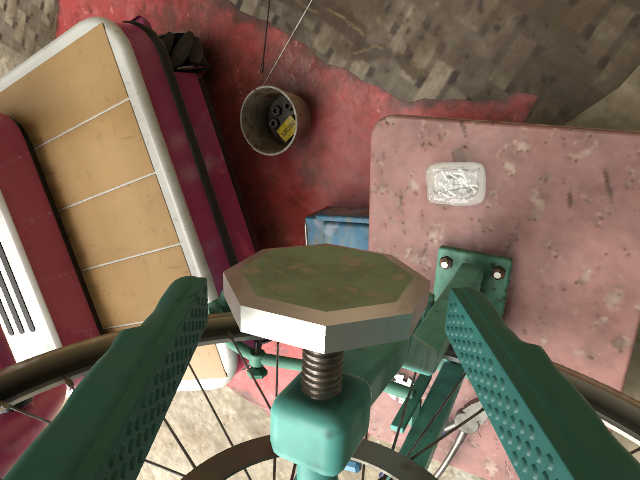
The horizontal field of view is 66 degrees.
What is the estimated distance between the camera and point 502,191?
49.7 cm

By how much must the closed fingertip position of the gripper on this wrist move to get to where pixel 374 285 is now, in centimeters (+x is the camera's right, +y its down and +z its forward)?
(1.6, -0.6, 0.3)

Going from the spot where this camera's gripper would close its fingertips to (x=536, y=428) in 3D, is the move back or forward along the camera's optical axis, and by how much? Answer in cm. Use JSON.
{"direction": "back", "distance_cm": 6.7}

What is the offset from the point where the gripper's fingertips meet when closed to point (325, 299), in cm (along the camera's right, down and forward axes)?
(-0.1, -0.3, -0.9)

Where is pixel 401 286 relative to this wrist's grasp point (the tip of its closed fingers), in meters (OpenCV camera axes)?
(0.025, -0.006, -0.001)

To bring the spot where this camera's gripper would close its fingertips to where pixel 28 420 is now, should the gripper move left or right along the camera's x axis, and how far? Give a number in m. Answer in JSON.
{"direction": "left", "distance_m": 0.291}

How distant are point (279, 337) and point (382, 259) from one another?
0.061 meters

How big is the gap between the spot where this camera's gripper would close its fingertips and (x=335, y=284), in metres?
0.008

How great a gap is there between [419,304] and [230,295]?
0.063 meters

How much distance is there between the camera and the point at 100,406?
96mm

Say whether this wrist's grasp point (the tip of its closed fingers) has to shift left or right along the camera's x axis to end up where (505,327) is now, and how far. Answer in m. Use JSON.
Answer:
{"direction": "right", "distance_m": 0.049}

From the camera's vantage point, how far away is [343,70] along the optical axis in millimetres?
654

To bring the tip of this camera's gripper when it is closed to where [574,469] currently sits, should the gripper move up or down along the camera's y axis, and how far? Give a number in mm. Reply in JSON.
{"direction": "down", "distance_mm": 19}

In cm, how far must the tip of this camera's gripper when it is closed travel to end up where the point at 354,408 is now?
4.6

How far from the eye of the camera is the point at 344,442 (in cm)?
17.7

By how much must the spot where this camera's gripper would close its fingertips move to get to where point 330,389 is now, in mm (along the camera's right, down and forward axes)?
(1, 34, 15)

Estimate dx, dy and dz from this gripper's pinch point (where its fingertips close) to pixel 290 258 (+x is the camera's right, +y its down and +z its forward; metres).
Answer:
(-0.014, -0.015, 0.024)

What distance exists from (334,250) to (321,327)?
63 mm

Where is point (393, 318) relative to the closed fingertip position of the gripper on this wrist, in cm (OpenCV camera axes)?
(1.9, 0.2, -1.9)

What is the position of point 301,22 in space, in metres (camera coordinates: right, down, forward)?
(-0.025, -0.295, 0.664)
